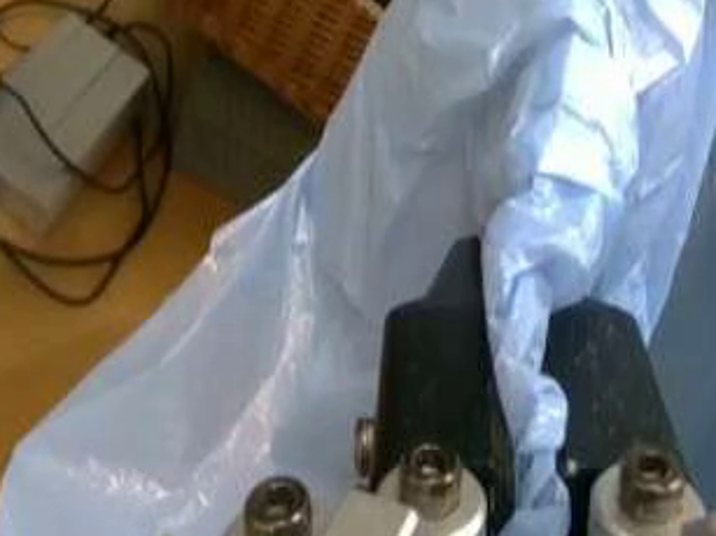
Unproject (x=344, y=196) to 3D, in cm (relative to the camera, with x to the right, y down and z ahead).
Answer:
(-0.2, -0.9, 13.2)

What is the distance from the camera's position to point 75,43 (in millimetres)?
1037

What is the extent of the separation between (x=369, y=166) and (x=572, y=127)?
0.127 ft

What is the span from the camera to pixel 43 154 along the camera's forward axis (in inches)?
36.81

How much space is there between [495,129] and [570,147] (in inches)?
0.53

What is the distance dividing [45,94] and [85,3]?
0.210m

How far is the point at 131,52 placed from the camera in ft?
3.666

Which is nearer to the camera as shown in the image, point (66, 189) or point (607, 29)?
point (607, 29)

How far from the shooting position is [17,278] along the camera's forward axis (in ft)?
2.940

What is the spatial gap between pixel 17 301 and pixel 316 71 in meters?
0.416

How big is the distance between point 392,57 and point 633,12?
38 mm

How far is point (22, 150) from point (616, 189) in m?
0.936

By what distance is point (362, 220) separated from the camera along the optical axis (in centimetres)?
12.9

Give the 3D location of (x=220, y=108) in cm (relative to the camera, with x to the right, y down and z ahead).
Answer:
(-17.7, -15.8, 101.0)

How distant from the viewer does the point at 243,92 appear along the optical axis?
40.35 inches

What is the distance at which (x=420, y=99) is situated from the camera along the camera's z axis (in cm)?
11.4

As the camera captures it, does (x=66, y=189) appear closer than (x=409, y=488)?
No

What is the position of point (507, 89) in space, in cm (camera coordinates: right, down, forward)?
(2.1, -1.9, 10.5)

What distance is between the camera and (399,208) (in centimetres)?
12.3

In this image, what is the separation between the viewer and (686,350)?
0.211 meters
